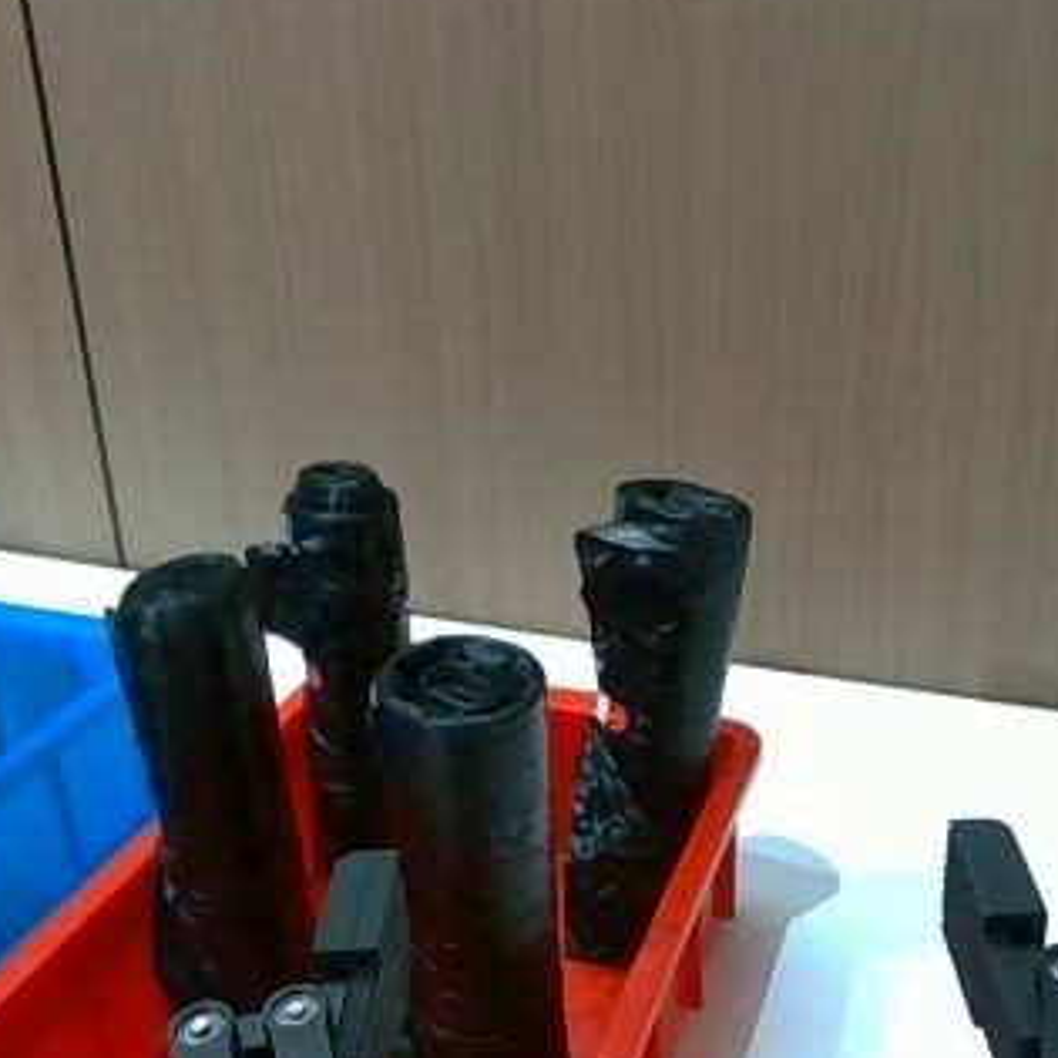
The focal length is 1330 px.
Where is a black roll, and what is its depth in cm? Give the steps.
Pixel: (230, 928)
Edge pixels: (155, 792), (285, 774)
Span in pixels = √((285 − 155)² + (792 − 774)²) = 131 px
Physical span ≈ 3.7 cm
Depth = focal length × physical span ÷ span in pixels = 1330 × 3.7 ÷ 131 = 37.6 cm
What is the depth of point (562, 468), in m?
0.658
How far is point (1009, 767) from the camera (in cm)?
57.7
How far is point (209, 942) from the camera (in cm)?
39.6
